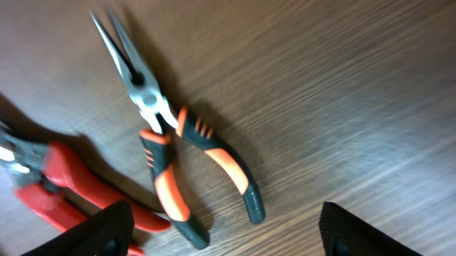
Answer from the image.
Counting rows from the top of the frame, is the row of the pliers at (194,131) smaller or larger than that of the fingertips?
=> smaller
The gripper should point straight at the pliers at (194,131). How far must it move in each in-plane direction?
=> 0.019 m to the left, 0.010 m up
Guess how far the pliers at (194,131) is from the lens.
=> 0.141 m
